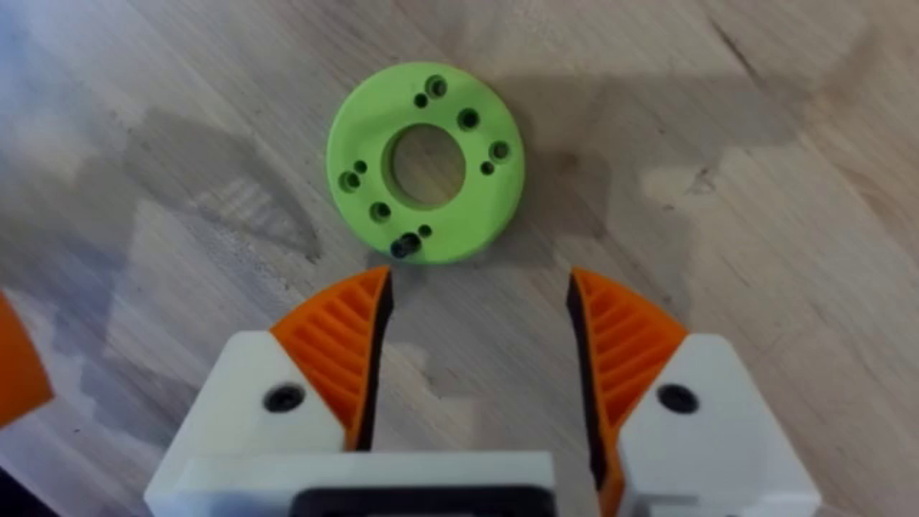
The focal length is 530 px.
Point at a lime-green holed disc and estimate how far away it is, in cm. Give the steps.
Position in the image: (417, 94)
Opposite edges: (425, 63), (425, 262)
Size in pixels = 262 − 63 = 199 px
Physical size ≈ 8.7 cm
Distance from the camera = focal length × physical size / size in pixels = 530 × 8.7 / 199 = 23.2 cm
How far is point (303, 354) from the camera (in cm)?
13.5
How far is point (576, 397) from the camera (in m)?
0.275
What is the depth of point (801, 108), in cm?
23.1
